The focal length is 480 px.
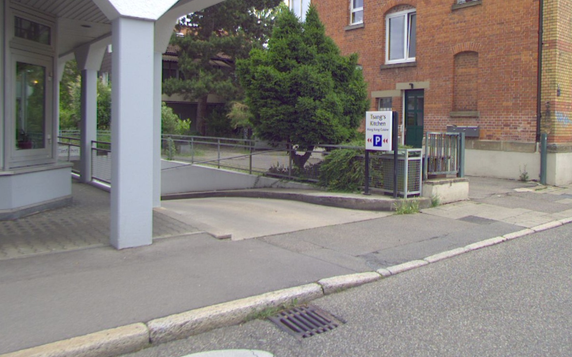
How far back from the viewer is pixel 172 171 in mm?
17316

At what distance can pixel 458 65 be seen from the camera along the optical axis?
14742mm

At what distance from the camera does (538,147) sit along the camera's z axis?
12.9 m

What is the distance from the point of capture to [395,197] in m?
8.89

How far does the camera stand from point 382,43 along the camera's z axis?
17.0 metres

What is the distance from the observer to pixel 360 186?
10139 mm

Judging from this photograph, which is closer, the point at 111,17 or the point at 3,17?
the point at 111,17

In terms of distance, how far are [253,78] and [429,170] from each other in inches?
178

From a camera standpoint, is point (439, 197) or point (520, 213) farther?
point (439, 197)

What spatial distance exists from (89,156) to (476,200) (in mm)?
21513

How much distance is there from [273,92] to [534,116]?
7467 mm

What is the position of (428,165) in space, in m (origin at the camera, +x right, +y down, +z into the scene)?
(2.81, -0.25, 9.31)

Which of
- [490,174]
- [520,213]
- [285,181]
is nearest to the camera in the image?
[520,213]

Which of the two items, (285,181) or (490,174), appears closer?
(285,181)

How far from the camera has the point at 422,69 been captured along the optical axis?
15721mm

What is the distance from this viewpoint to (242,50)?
27.6m

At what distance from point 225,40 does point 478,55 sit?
15.9 meters

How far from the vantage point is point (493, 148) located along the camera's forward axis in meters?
13.9

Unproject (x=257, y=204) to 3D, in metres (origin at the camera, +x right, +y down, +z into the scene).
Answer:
(-0.54, 0.47, 9.43)

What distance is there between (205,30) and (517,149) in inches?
862

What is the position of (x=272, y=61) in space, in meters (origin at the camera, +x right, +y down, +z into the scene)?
(-0.33, -2.78, 11.56)

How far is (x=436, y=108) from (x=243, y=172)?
6.78 meters

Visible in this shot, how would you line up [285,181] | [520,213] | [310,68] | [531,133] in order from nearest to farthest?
1. [520,213]
2. [310,68]
3. [285,181]
4. [531,133]
